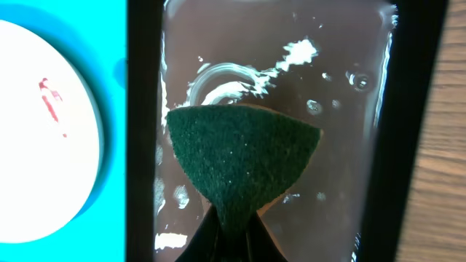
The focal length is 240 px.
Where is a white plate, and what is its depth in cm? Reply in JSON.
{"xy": [49, 161], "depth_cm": 21.0}
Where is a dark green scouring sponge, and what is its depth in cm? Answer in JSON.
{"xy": [245, 146], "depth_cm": 8.0}
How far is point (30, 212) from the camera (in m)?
0.218
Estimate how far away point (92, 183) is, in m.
0.206
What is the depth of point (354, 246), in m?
0.193
